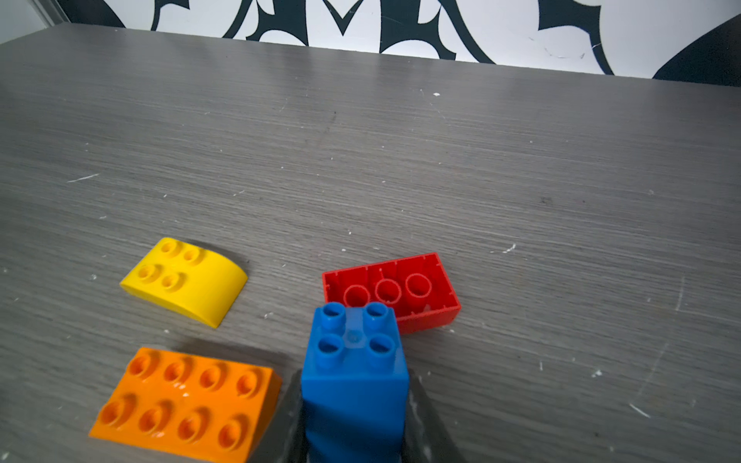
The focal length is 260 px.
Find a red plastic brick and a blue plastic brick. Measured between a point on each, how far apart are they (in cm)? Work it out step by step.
Red plastic brick: at (407, 283), depth ≈ 12.4 cm
Blue plastic brick: at (356, 373), depth ≈ 7.1 cm
Gap across the image ≈ 2.8 cm
Depth gap = 12.4 - 7.1 = 5.3 cm
Total distance = sqrt(gap across the image^2 + depth gap^2) = sqrt(2.8^2 + 5.3^2) = 6.0 cm
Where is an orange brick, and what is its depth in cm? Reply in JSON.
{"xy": [188, 406], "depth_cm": 9.8}
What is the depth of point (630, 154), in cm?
22.1
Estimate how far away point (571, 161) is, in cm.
21.7
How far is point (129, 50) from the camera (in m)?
0.433
